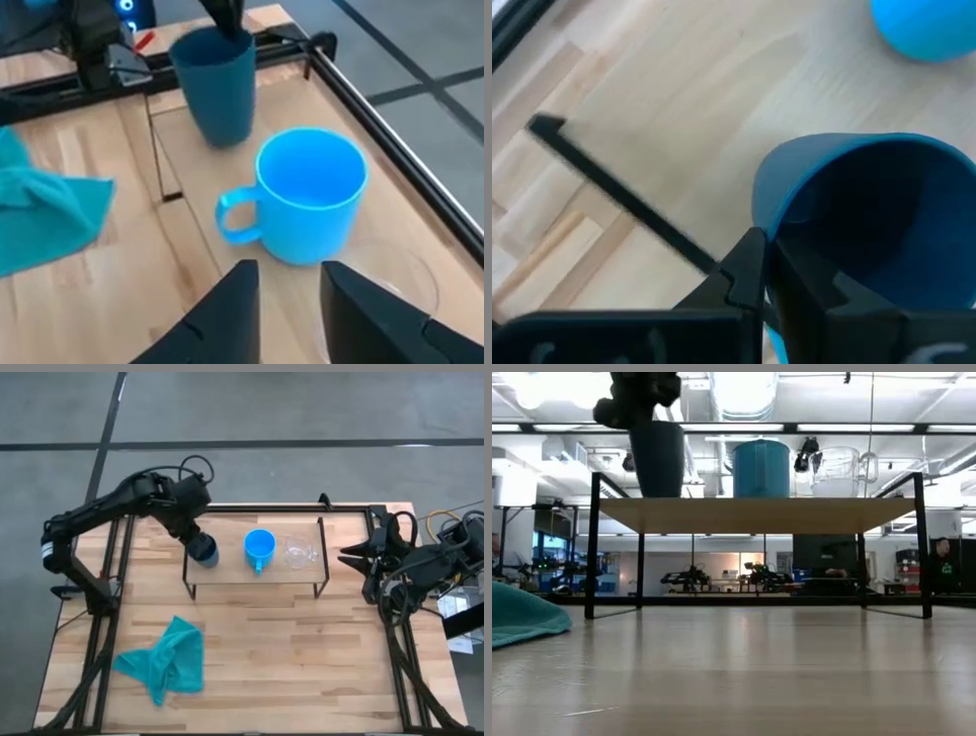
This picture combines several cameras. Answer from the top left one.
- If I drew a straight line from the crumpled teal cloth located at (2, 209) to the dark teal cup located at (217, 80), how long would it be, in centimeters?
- 37 centimeters
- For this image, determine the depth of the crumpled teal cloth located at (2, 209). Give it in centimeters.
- 61 centimeters
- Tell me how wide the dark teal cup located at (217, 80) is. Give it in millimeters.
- 70 millimeters
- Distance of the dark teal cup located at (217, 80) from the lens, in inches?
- 17 inches
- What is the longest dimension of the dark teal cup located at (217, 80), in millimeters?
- 115 millimeters
